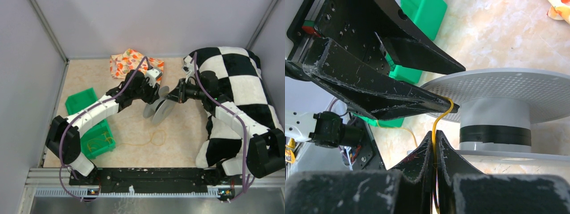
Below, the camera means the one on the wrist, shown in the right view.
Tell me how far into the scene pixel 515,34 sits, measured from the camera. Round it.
~35 centimetres
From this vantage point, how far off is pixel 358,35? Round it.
~15 centimetres
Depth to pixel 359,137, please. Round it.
~58 centimetres
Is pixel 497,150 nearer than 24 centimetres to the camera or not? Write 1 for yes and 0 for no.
1
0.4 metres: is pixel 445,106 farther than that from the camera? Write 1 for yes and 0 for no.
0
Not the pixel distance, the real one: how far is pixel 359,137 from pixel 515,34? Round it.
~49 centimetres
